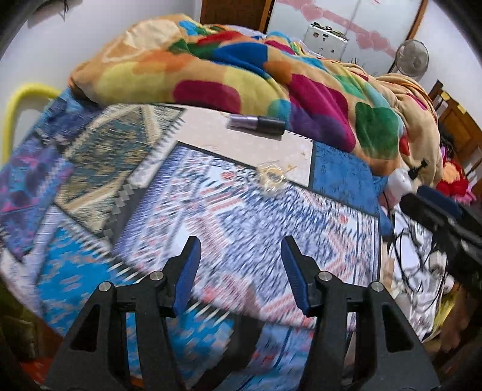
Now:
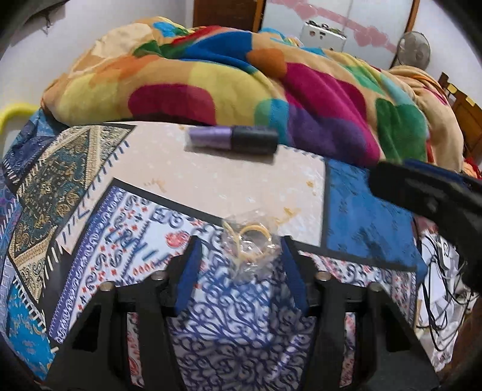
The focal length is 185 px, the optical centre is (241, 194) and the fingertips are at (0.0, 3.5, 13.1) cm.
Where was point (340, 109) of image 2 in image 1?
[328, 109]
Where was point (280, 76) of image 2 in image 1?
[286, 82]
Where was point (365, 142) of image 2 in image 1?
[345, 133]
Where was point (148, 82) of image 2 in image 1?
[192, 78]
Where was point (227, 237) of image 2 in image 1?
[257, 175]
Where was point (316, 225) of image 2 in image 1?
[306, 176]
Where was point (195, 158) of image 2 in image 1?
[234, 133]
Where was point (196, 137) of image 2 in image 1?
[235, 121]
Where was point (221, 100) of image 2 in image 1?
[245, 97]
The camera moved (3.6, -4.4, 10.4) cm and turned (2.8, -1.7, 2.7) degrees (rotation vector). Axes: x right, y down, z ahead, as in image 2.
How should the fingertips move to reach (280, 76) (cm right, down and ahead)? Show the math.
Same point in image 1: (286, 82)
Lens distortion: too large to triangulate
Depth: about 22.4 cm
Right of the camera: about 5.6 cm
Down from the camera: about -17.1 cm
From the fingertips = (right, down, depth) - fingertips = (5.6, -17.1, 22.4) - (0.0, 3.5, 13.1) = (5.6, -20.6, 9.3) cm
Is that point where the fingertips would close? no
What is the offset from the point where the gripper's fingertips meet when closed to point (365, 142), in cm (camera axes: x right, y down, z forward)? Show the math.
Same point in image 1: (345, 133)
Lens distortion: too large to triangulate
Depth: about 20.4 cm
Right of the camera: about 17.0 cm
Down from the camera: about -7.2 cm
From the fingertips = (right, down, depth) - fingertips = (17.0, -7.2, 20.4) - (0.0, 3.5, 13.1) = (17.0, -10.7, 7.3) cm
Is that point where the fingertips would close? no
